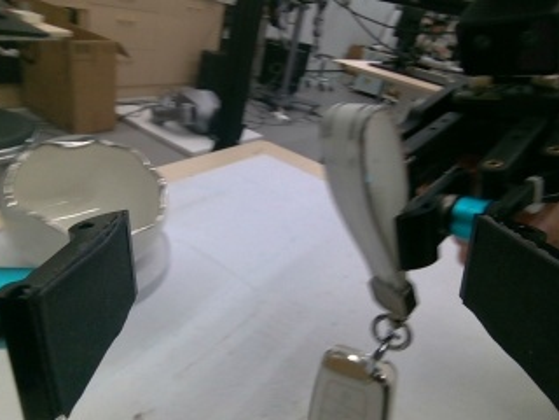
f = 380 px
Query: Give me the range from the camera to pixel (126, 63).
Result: About 282.4 cm
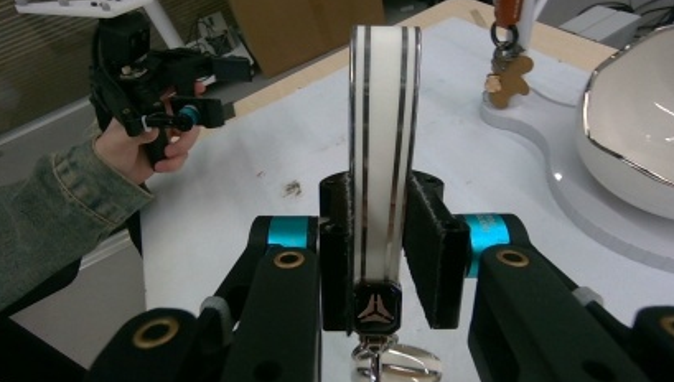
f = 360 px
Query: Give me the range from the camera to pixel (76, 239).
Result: About 35.1 cm
